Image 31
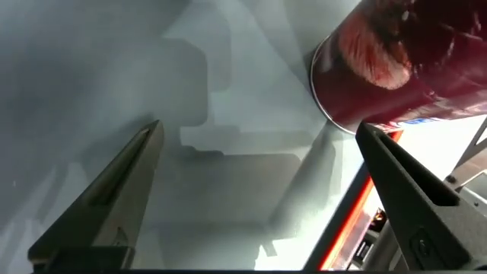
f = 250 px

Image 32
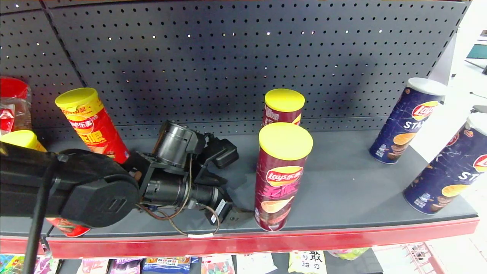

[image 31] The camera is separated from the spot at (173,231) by 5.3 in.
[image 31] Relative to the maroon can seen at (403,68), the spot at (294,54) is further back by 2.5 in.
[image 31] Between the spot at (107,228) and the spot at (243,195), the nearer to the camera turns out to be the spot at (107,228).
